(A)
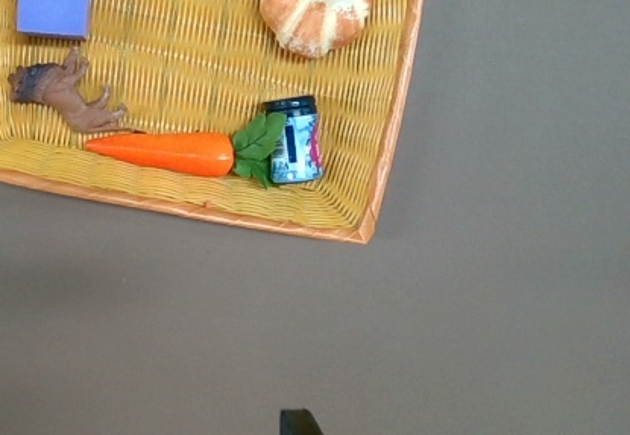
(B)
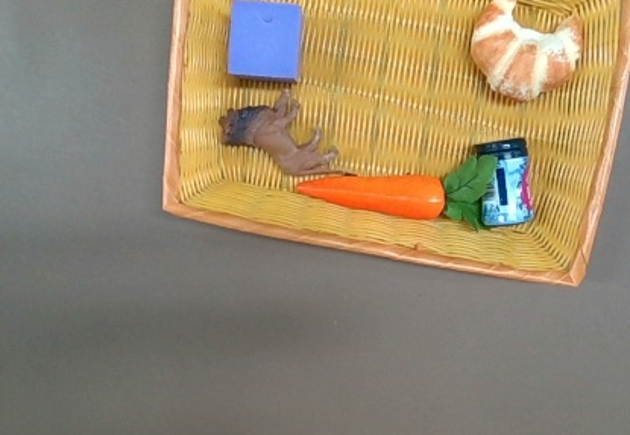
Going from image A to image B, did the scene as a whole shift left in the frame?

no

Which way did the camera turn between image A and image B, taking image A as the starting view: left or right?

left

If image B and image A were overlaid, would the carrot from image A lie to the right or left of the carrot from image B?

left

